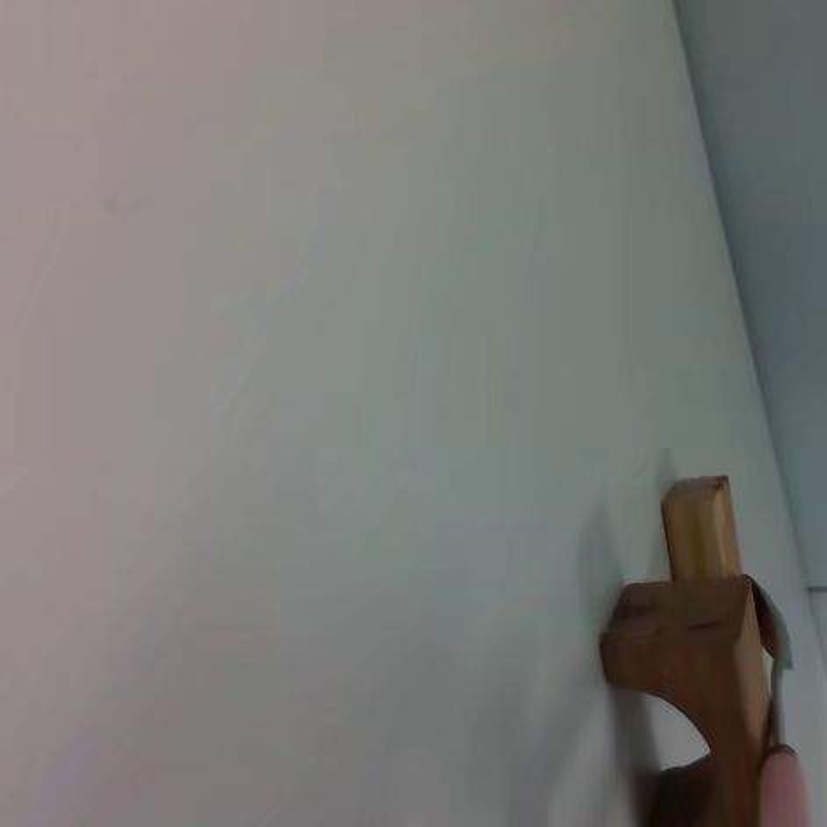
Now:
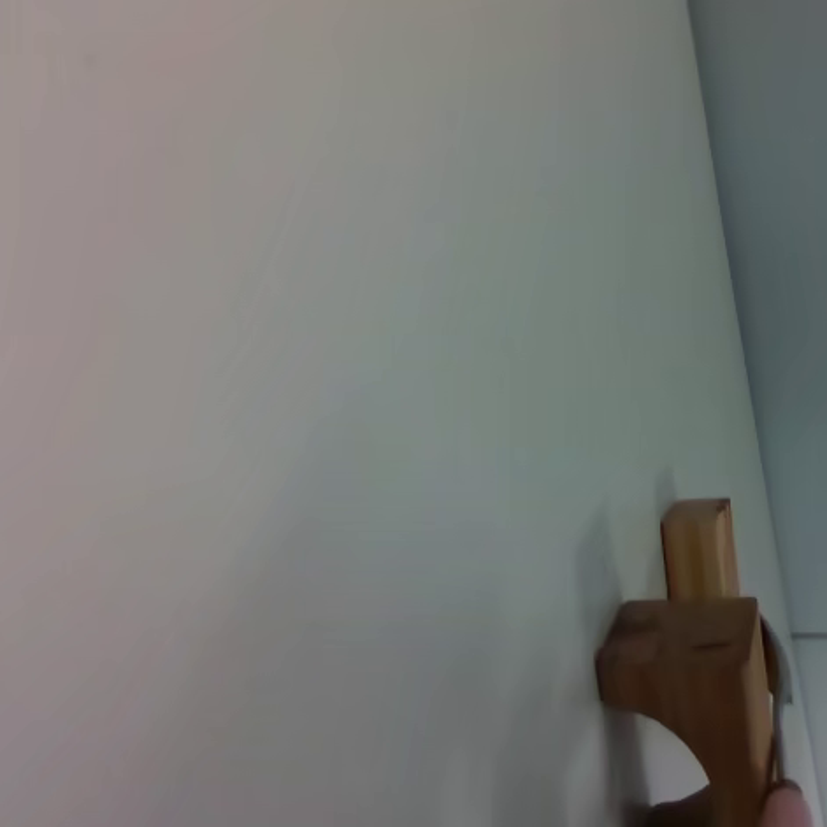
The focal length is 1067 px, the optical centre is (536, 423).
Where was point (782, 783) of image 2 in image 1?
[778, 748]
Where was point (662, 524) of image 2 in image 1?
[663, 505]
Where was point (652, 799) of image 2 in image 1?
[662, 765]
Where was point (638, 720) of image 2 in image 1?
[643, 696]
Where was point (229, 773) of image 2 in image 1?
[263, 784]
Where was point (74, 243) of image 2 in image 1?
[106, 357]
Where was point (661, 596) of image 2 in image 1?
[663, 576]
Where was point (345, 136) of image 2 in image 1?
[333, 206]
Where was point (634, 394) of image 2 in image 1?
[629, 385]
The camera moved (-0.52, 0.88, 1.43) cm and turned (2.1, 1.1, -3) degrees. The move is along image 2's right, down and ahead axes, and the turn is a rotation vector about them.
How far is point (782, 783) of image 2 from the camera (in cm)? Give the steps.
Match in image 1: (778, 748)
Lens distortion: small
Corrected for the turn = (778, 748) rotated by (-2.1, -1.1, 3) degrees = (741, 802)
Shift in x = 741 − 782 = -41 px
Pixels from centre = 741 − 536 = 205 px
Depth = (focal length × move right − pixels from centre × move ahead) ÷ shift = (1067 × (-0.52) − 205 × 1.43) ÷ (-41) = (-554.84 − 293.15) ÷ (-41) = -847.99 ÷ (-41) = 20.7 cm
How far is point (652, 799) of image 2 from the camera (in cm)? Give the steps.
Match in image 1: (662, 765)
Lens distortion: small
Corrected for the turn = (662, 765) rotated by (-2.1, -1.1, 3) degrees = (623, 814)
Shift in x = 623 − 652 = -29 px
Pixels from centre = 623 − 536 = 87 px
Depth = (focal length × move right − pixels from centre × move ahead) ÷ shift = (1067 × (-0.52) − 87 × 1.43) ÷ (-29) = (-554.84 − 124.41) ÷ (-29) = -679.25 ÷ (-29) = 23.4 cm
